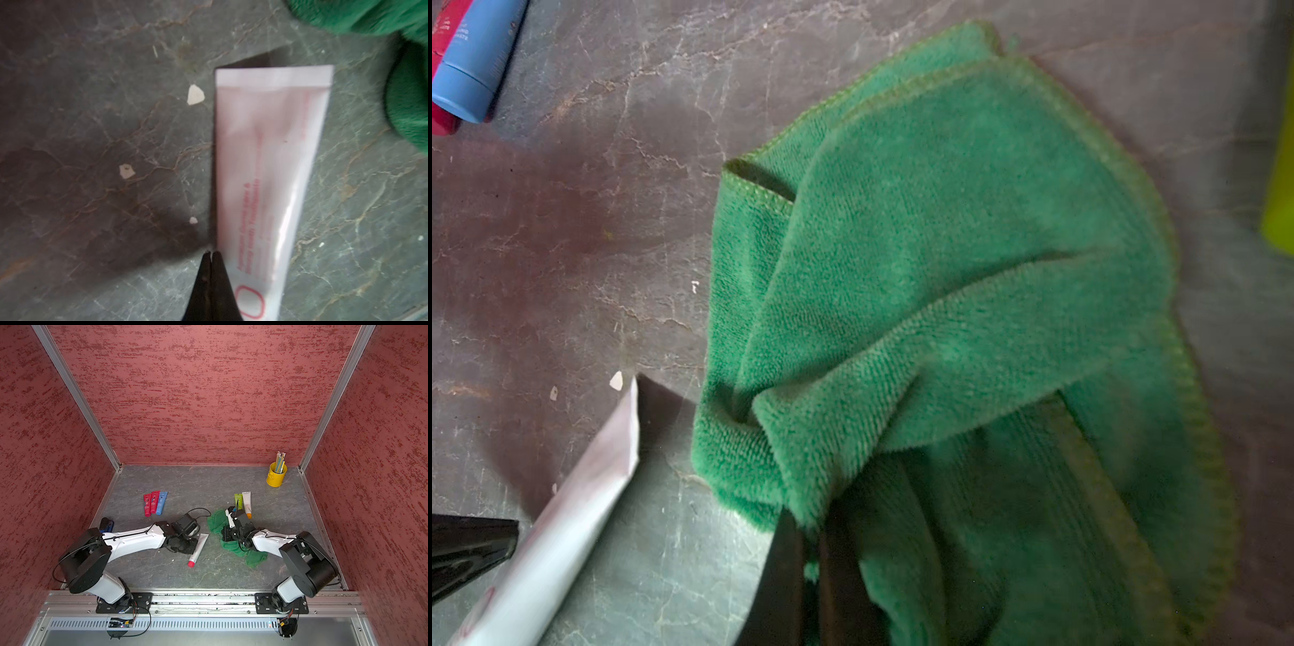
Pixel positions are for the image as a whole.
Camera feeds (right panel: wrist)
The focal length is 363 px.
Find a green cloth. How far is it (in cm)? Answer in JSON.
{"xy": [947, 278], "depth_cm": 10.1}
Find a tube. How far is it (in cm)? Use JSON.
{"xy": [566, 531], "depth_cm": 14.0}
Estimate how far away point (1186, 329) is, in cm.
8.7
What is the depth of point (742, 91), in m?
0.16
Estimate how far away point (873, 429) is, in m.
0.09
